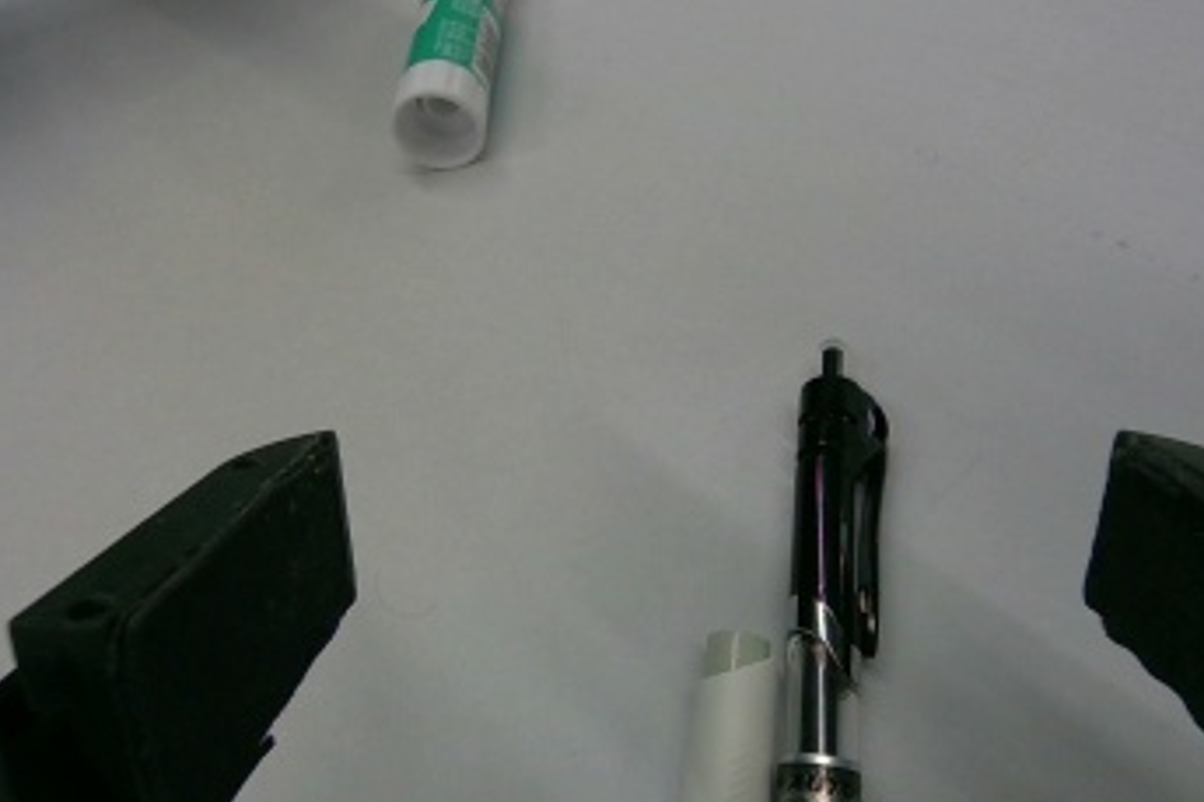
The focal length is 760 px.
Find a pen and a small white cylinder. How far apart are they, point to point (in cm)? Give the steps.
Pen: at (841, 422), depth ≈ 14.0 cm
Small white cylinder: at (442, 96), depth ≈ 20.0 cm
Gap in the image plane ≈ 12.3 cm
Depth gap = 20.0 − 14.0 = 6.0 cm
Distance = √(gap in the image plane² + depth gap²) = √(12.3² + 6.0²) = 13.7 cm
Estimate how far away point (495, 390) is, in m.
0.170
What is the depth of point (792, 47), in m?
0.220
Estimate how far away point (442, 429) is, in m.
0.166
